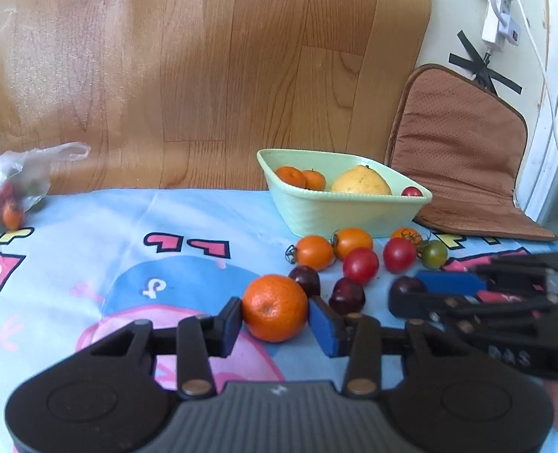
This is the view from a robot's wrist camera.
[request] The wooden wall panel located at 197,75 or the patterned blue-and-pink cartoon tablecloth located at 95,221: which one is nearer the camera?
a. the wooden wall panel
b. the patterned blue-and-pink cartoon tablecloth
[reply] b.
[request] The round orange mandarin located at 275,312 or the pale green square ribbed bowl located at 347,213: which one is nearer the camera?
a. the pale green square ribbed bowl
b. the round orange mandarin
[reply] b.
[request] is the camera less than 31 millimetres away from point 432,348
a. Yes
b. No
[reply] b.
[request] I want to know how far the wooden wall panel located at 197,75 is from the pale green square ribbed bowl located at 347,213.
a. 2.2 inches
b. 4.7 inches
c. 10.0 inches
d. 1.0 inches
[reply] c.
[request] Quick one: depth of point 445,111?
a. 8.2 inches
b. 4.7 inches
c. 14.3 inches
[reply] c.
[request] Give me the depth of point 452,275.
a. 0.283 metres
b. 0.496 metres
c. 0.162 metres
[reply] c.
